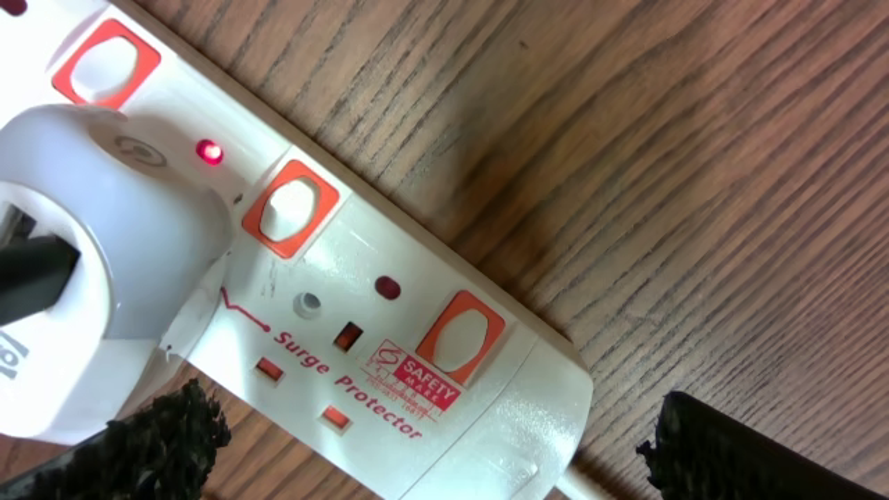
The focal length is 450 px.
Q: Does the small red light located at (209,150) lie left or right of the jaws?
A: The small red light located at (209,150)? left.
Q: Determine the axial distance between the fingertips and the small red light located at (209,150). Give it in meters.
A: About 0.037 meters, forward only.
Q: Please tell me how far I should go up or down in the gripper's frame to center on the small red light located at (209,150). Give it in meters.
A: You'd move 0.047 meters up.
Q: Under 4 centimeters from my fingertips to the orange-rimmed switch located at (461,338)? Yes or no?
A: Yes.
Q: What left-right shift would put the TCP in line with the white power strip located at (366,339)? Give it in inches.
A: That's 0.8 inches to the left.
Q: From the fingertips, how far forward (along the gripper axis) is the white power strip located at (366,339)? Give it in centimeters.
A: Looks like 2.5 centimeters.
